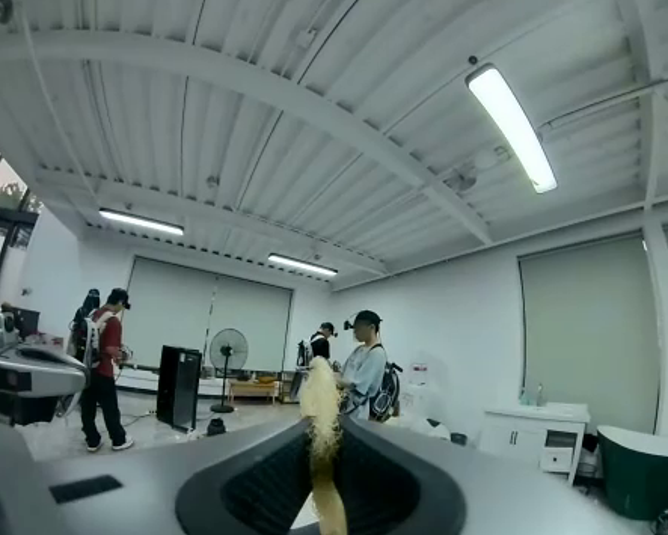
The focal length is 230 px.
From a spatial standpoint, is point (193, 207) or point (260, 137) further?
point (193, 207)

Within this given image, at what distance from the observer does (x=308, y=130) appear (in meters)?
1.773

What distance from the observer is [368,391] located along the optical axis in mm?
1439

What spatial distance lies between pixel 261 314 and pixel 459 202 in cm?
424.1

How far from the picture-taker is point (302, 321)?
5100 millimetres

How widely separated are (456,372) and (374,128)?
9.637 feet

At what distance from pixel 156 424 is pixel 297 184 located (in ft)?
11.379

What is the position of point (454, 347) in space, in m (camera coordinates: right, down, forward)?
(1.666, 1.046, 2.782)

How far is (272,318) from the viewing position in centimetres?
490.5

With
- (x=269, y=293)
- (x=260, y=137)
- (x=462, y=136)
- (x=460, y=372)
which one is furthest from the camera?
(x=269, y=293)

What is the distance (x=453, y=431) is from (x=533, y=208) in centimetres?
291.8

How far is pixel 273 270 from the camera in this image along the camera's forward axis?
16.744ft

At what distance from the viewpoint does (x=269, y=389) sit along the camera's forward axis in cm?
415.7

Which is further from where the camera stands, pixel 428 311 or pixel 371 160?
pixel 428 311

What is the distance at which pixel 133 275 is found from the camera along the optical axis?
146.24 inches

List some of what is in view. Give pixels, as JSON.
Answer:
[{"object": "brush", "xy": [321, 439]}]

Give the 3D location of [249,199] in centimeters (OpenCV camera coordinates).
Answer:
(-102.4, -85.4, 272.9)

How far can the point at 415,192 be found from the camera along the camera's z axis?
2.315m
